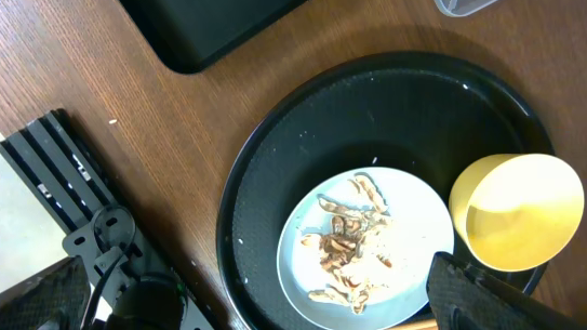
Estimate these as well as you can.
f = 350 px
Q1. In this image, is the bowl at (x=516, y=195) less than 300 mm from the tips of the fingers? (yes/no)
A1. No

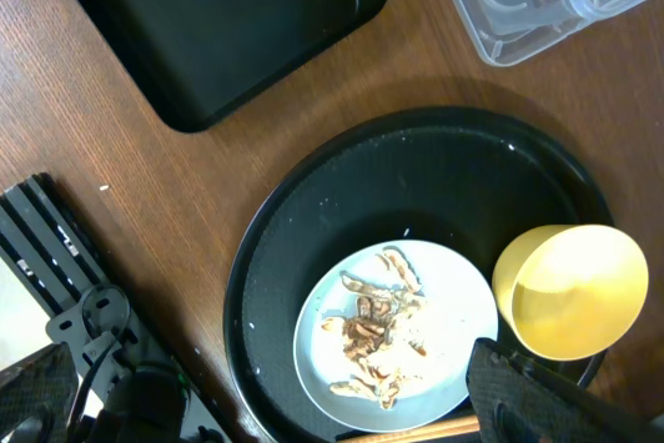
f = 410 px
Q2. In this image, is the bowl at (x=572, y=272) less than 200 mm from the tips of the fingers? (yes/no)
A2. No

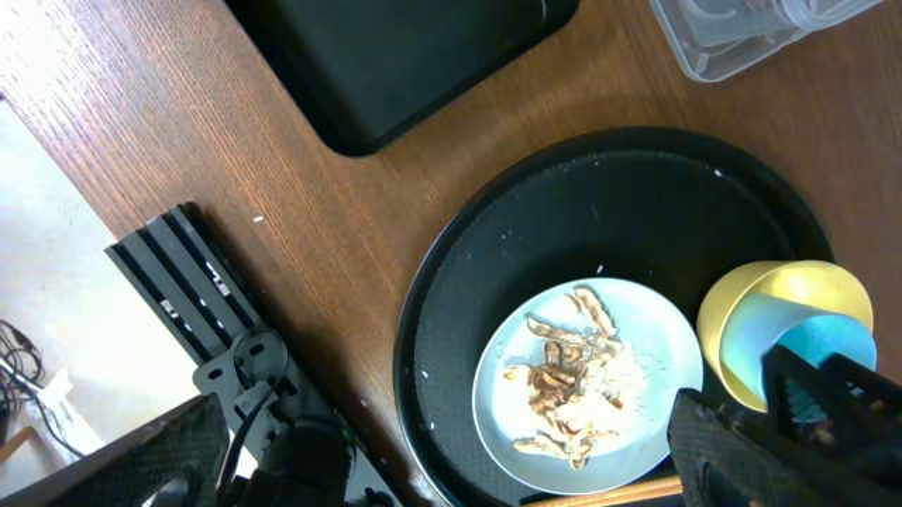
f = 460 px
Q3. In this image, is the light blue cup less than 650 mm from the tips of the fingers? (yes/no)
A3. Yes

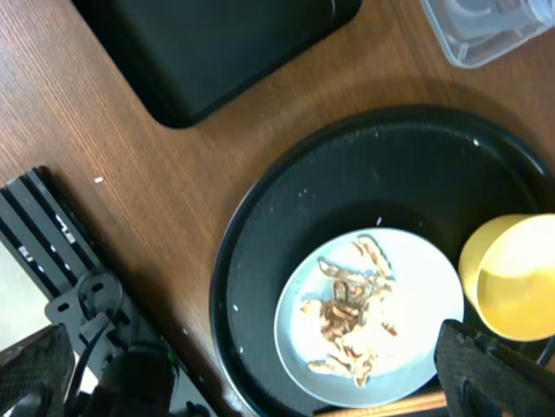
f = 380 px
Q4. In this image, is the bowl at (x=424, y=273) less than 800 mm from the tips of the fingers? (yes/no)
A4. Yes

